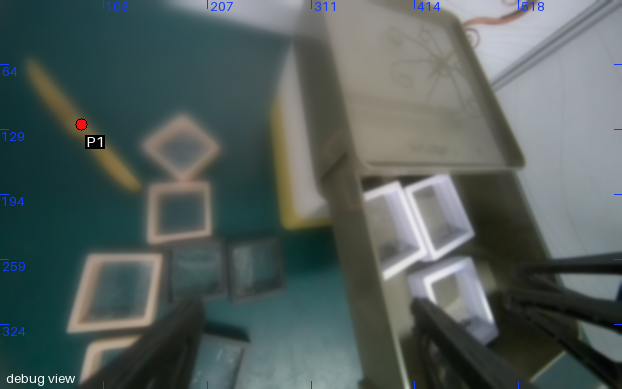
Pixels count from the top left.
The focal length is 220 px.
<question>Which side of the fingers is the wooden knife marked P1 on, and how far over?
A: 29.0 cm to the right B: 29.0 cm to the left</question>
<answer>B</answer>
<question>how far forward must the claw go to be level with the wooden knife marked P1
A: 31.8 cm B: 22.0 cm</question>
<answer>B</answer>
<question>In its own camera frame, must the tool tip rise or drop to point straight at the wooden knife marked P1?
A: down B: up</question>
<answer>B</answer>
